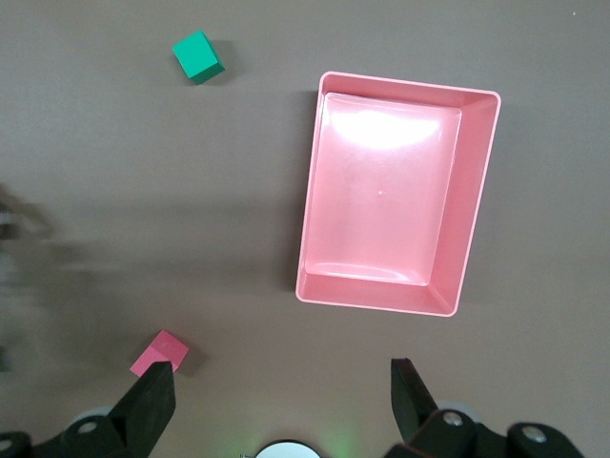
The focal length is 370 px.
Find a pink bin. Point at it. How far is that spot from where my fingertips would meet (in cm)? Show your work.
Where the fingertips would meet: at (283, 364), depth: about 16.4 cm
Pink bin: at (474, 210), depth: about 53.2 cm
Forward = object depth - fingertip depth = 53.2 - 16.4 = 36.8 cm
Right of the fingertips: about 25.2 cm
Down from the fingertips: about -8.9 cm
Distance = sqrt(forward^2 + right^2 + down^2) = sqrt(36.8^2 + 25.2^2 + (-8.9)^2) = 45.5 cm
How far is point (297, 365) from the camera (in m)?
0.69
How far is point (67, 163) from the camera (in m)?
0.61
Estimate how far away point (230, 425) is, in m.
0.72
